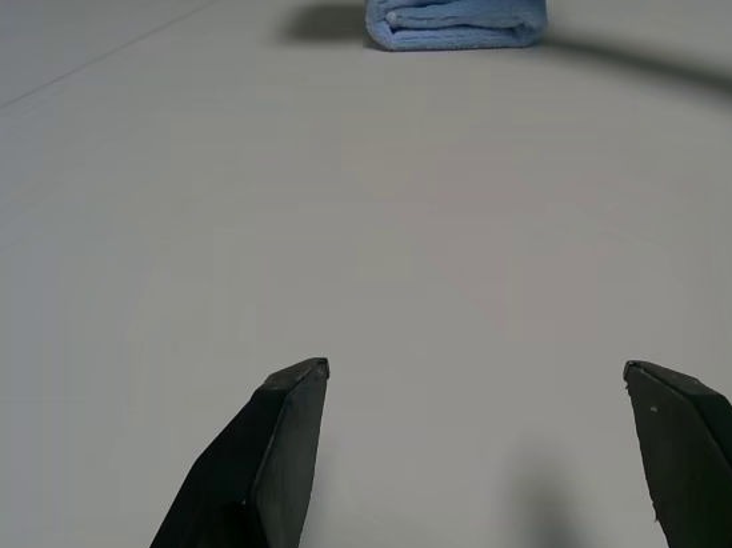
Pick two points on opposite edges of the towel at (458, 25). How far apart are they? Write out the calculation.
True size ≈ 15.3 cm
Edges: (367, 25), (544, 25)
Size in the image = 544 − 367 = 177 px
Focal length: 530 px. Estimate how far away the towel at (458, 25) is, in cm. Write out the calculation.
Depth = focal length × true size / size in the image = 530 × 15.3 / 177 = 45.8 cm
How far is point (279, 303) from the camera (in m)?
0.23
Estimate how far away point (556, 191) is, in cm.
28.5
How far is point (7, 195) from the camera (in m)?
0.30
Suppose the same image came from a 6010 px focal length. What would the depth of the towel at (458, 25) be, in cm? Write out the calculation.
Depth = focal length × true size / size in the image = 6010 × 15.3 / 177 = 519.5 cm
